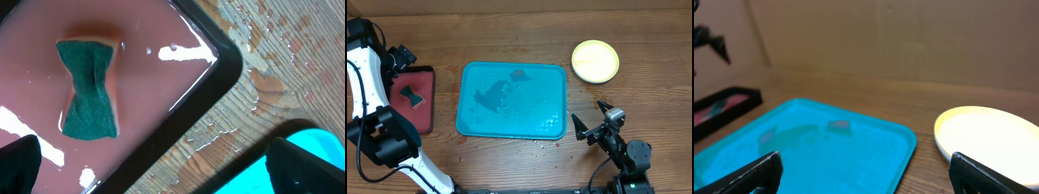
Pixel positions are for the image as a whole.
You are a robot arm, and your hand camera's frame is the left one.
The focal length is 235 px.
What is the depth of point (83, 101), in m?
0.200
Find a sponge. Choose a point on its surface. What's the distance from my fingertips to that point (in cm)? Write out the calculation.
Where the fingertips would meet: pixel (151, 147), depth ≈ 9.5 cm
Sponge: pixel (90, 90), depth ≈ 19.8 cm
Ahead = object depth − fingertip depth = 19.8 − 9.5 = 10.3 cm
Right of the fingertips ≈ -5.3 cm
Down from the fingertips ≈ -1.2 cm
Total distance = √(ahead² + right² + down²) = √(10.3² + (-5.3)² + (-1.2)²) = 11.6 cm
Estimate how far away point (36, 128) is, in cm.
22.7
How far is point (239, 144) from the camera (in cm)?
26.8
